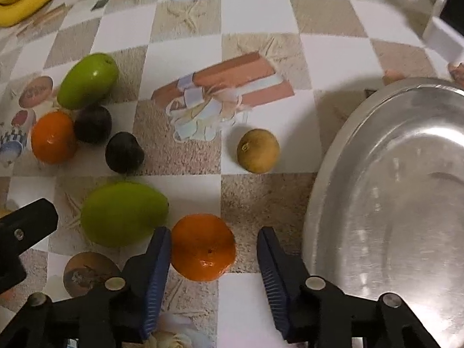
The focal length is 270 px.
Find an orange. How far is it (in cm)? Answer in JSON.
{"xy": [203, 246], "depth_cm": 12.6}
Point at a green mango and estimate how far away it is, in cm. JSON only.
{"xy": [123, 213], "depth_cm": 13.8}
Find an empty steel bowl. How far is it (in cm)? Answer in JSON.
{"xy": [429, 215], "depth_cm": 13.3}
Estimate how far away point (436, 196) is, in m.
0.136
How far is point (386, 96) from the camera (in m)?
0.132
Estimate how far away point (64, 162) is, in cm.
19.1
